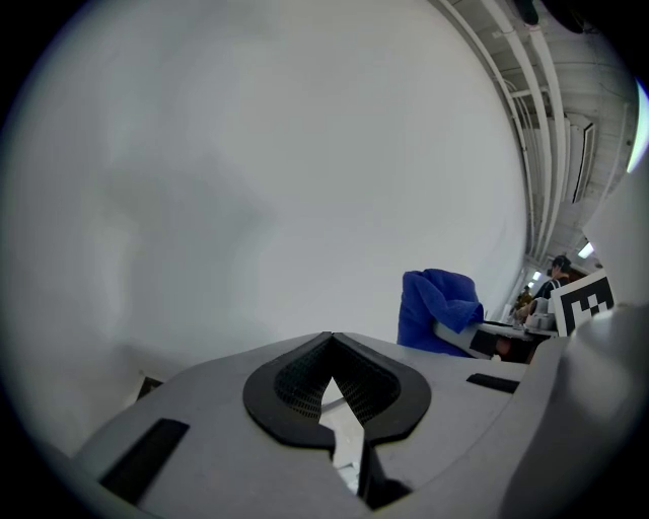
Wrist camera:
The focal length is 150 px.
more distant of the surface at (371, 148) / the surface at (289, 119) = surface at (371, 148)
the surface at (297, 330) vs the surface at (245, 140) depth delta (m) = 0.159
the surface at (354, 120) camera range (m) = 0.306
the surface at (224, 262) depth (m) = 0.313
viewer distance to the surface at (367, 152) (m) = 0.348
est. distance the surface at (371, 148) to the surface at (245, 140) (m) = 0.308
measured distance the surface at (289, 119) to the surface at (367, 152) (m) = 0.209
